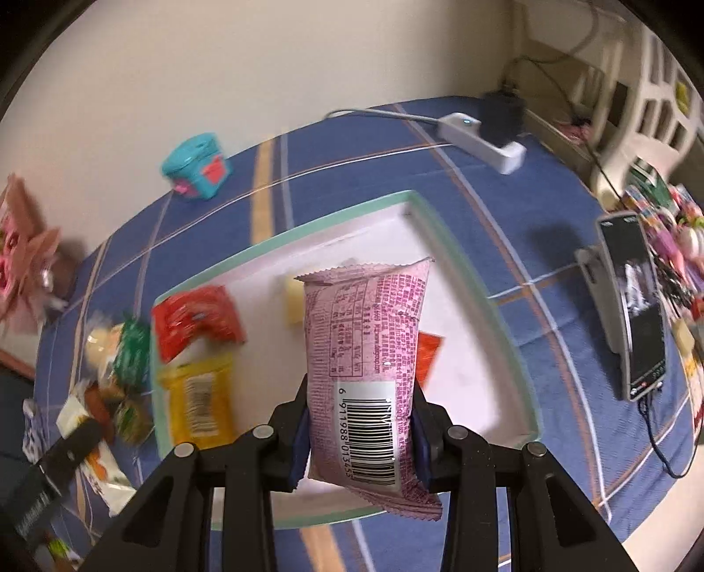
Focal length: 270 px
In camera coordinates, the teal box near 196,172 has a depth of 29.5 cm.
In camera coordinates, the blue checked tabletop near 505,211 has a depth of 24.1 cm.
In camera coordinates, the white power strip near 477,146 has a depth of 26.9 cm.
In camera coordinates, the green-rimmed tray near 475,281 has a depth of 18.4 cm.
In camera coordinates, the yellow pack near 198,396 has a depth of 17.1 cm.
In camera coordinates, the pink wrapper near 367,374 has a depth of 8.6 cm.
